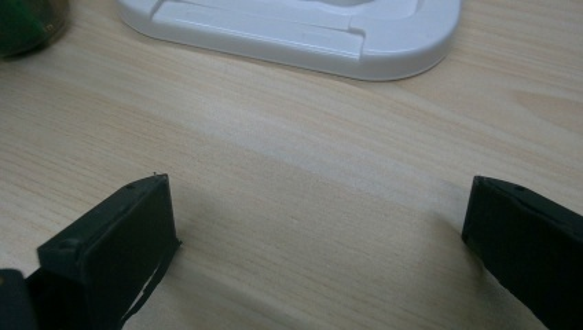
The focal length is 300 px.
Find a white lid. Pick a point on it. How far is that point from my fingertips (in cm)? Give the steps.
Where the fingertips would meet: pixel (314, 182), depth: about 11.2 cm
White lid: pixel (360, 39), depth: about 12.3 cm
Ahead = object depth - fingertip depth = 12.3 - 11.2 = 1.1 cm
Right of the fingertips: about 2.0 cm
Down from the fingertips: about -5.8 cm
Straight-line distance = sqrt(ahead^2 + right^2 + down^2) = sqrt(1.1^2 + 2.0^2 + (-5.8)^2) = 6.2 cm
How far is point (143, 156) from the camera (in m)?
0.111
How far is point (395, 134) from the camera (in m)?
0.114
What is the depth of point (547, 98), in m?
0.122
